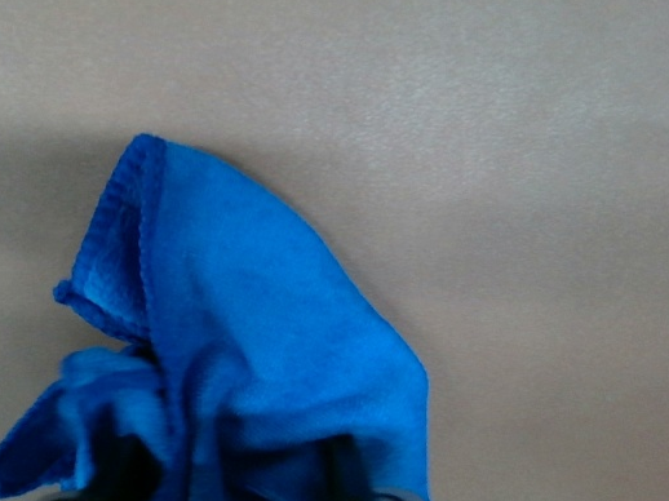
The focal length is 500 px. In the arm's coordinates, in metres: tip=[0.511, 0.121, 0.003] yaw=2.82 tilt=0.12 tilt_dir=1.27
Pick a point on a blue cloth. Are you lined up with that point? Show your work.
Blue cloth: pixel (257, 357)
Going straight down, the gripper lands at: (234, 457)
Error right in the image ~ 0.008 m
Error up in the image ~ 0.043 m
Image right, in the arm's axes = (cos(yaw), sin(yaw)) = (cos(2.82), sin(2.82)) = (-0.949, 0.316)
Image up, in the arm's axes = (-sin(yaw), cos(yaw)) = (-0.316, -0.949)
Move = error right * image right + error up * image up = 0.008 * (-0.949, 0.316) + 0.043 * (-0.316, -0.949) = (-0.021, -0.038) m
Goal = tip + move = (0.511, 0.121) + (-0.021, -0.038) = (0.490, 0.083) m
Distance to move = sqrt((-0.021)**2 + (-0.038)**2) = 0.043 m
Lined up (within 0.02 m)? 0.043 >= 0.02, so no
